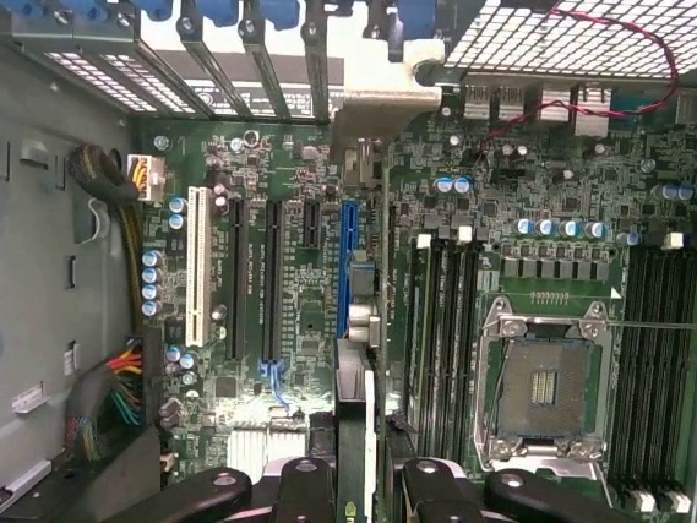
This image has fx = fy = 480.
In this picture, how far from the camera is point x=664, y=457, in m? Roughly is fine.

It's roughly 0.28 meters from the lens.

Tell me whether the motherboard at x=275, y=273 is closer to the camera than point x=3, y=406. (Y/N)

N

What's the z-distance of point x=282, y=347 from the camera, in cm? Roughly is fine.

It's 27 centimeters away.

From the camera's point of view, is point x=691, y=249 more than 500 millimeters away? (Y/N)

N

